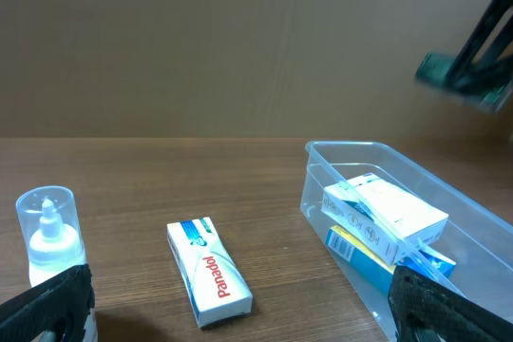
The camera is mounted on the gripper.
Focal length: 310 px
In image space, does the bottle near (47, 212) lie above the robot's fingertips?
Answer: yes
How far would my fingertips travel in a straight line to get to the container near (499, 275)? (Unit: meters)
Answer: approx. 0.327 m
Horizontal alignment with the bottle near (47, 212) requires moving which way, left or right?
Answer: left
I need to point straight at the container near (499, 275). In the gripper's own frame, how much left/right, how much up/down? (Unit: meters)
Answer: 0.249 m right; 0.149 m down
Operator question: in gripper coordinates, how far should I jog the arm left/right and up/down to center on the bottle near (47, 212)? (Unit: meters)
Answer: 0.116 m left; 0.029 m down
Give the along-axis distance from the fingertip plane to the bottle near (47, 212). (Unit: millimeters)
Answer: approx. 82 mm
